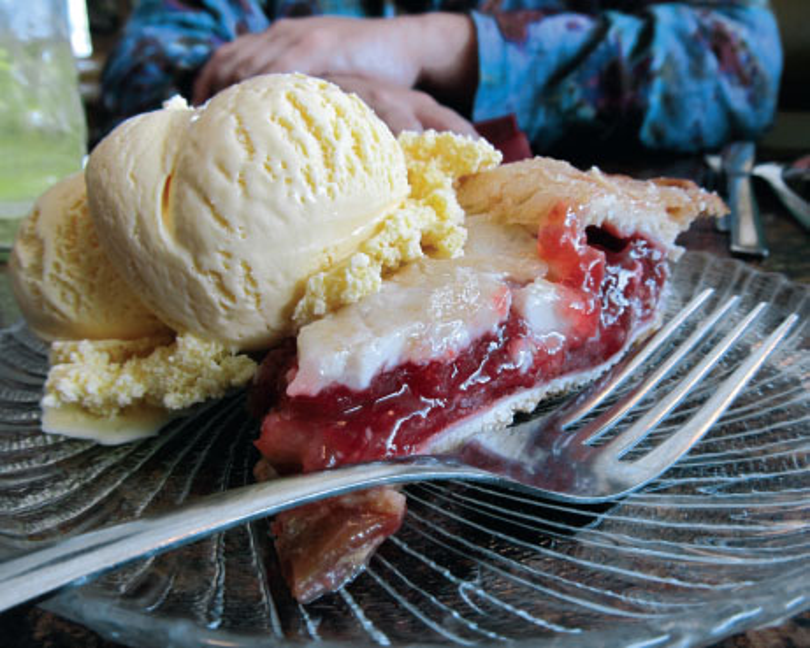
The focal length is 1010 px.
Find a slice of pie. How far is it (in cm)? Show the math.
Location: (464, 341)
Opposite edges: (274, 524), (672, 180)
Apparent span = sqrt((672 - 274)^2 + (524 - 180)^2) = 526 px
Actual span: about 11.6 cm
Depth = focal length * actual span / apparent span = 1010 * 11.6 / 526 = 22.3 cm
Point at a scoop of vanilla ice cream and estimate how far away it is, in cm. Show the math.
Location: (241, 201)
Opposite edges: (111, 257), (396, 141)
Apparent span = sqrt((396 - 111)^2 + (257 - 141)^2) = 308 px
Actual span: about 6.6 cm
Depth = focal length * actual span / apparent span = 1010 * 6.6 / 308 = 21.6 cm
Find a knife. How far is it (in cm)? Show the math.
Location: (744, 201)
Opposite edges: (735, 143), (751, 255)
Apparent span = sqrt((751 - 735)^2 + (255 - 143)^2) = 113 px
Actual span: about 4.5 cm
Depth = focal length * actual span / apparent span = 1010 * 4.5 / 113 = 40.2 cm
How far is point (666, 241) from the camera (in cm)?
26.3
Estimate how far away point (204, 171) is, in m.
0.210
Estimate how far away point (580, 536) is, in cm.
18.9
